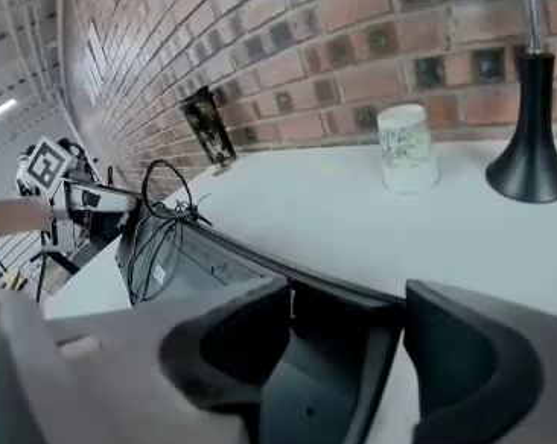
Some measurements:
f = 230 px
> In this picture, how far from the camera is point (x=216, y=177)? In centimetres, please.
55.8 cm.
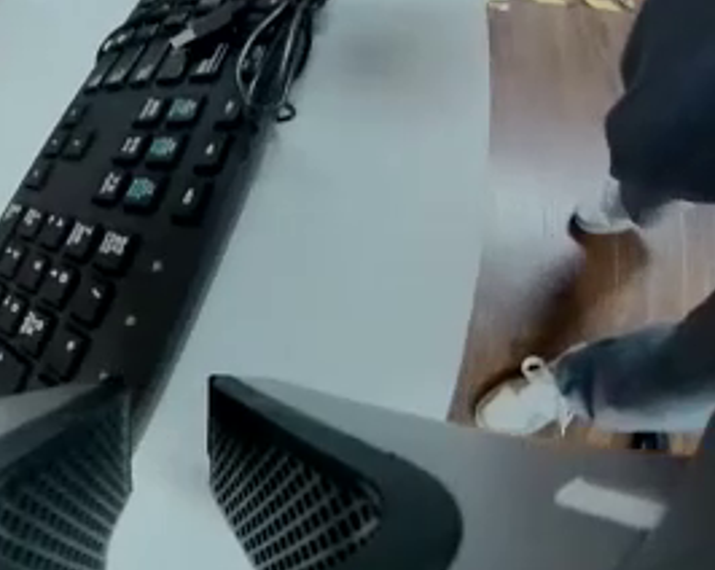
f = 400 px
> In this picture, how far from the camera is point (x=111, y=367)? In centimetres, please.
12.5 cm.
